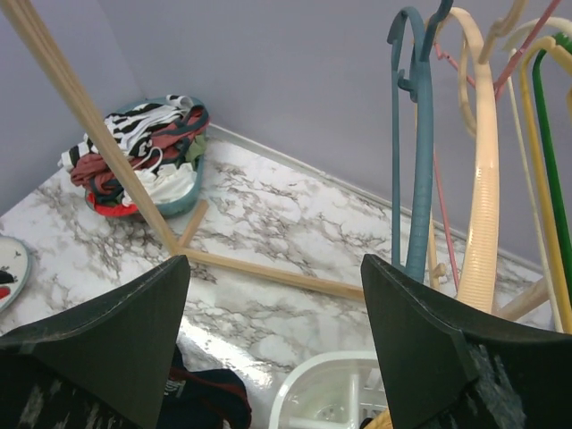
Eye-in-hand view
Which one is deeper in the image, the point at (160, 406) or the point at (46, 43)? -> The point at (46, 43)
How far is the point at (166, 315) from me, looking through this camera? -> 12.0 cm
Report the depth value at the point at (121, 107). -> 101.4 cm
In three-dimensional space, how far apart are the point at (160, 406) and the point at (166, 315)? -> 2.9 cm
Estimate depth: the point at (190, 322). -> 64.3 cm
